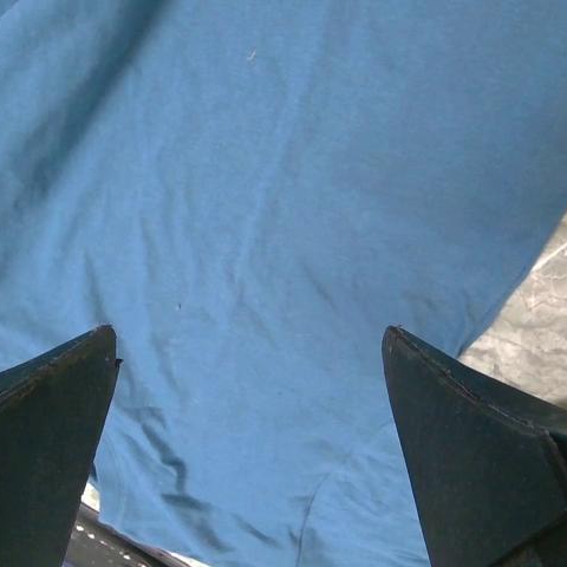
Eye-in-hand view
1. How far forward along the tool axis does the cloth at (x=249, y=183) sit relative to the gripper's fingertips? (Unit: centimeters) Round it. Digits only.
13
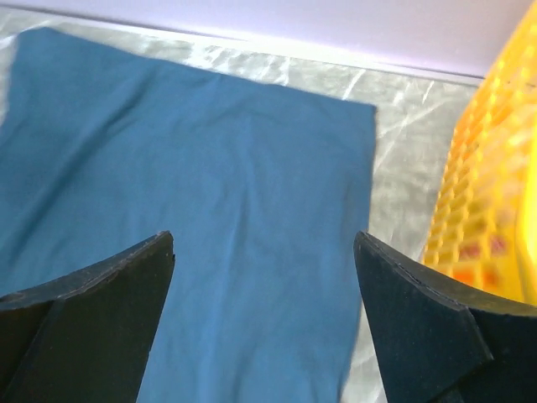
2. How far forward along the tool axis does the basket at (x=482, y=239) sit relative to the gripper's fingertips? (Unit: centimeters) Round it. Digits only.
3
